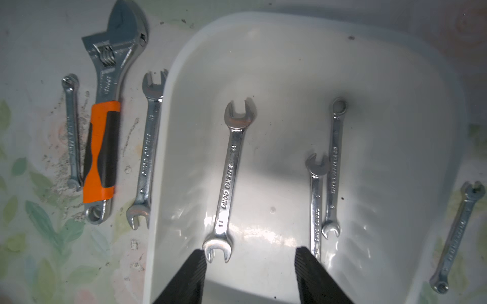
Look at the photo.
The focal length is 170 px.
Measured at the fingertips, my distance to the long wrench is 8.0cm.
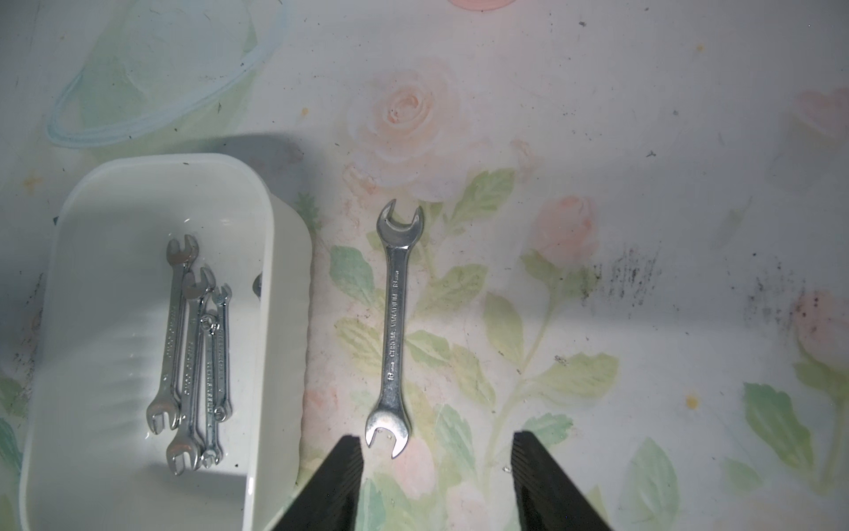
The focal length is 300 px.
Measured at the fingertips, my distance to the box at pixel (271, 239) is 14.1cm.
